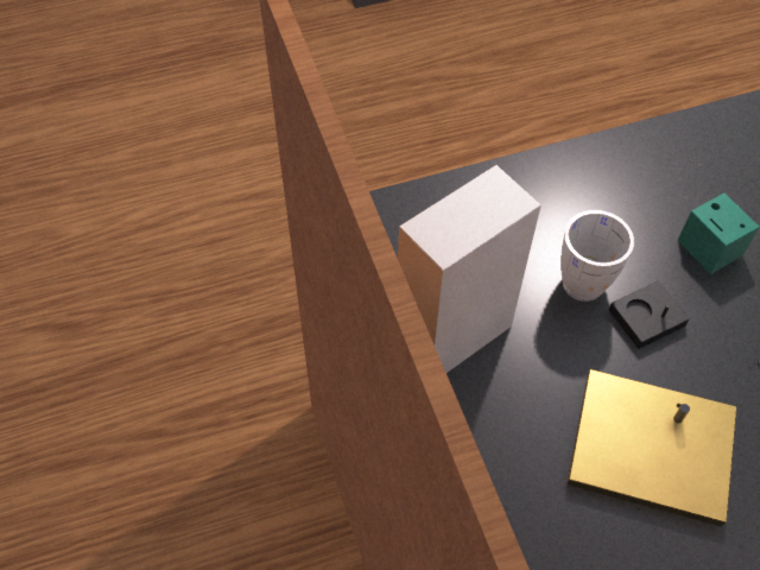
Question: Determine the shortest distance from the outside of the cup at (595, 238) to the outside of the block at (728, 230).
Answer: 116 mm

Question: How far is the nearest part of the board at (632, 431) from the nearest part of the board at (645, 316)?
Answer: 56 mm

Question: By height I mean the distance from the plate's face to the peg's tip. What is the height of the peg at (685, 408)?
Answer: 30 mm

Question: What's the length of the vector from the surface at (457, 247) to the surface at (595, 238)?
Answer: 321 mm

